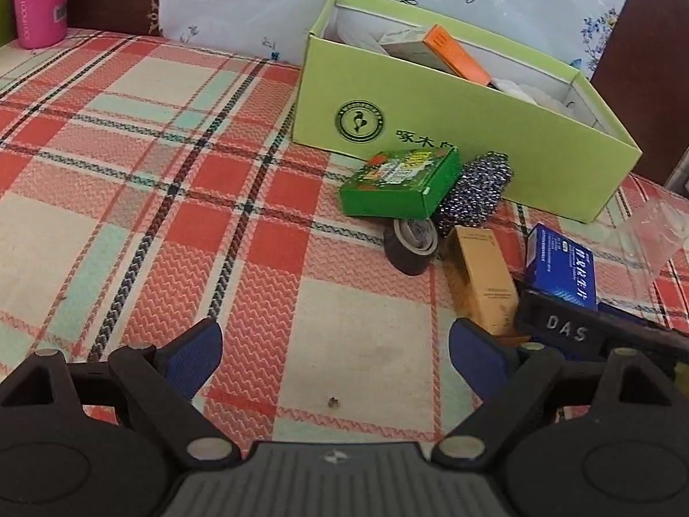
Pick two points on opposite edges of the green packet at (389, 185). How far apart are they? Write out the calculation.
True size ≈ 7.4 cm
Endpoints: (339, 189), (455, 181)
Size in the image = √((455 - 339)² + (189 - 181)²) = 116 px
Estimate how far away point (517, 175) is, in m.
0.31
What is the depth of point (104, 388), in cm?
8.1
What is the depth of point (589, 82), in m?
0.37
